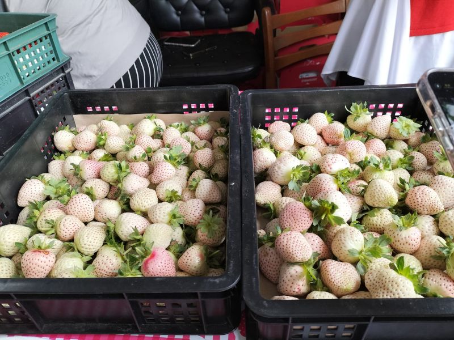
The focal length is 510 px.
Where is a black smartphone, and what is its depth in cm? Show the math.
Location: (182, 41)
Opposite edges: (164, 41), (200, 41)
Span in the image = 200 − 164 = 36 px
Real span ≈ 14.0 cm
Depth = focal length × real span / span in the image = 510 × 14.0 / 36 = 198.3 cm
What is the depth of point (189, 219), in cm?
92.0
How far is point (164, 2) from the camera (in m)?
2.045
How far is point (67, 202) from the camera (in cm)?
96.6
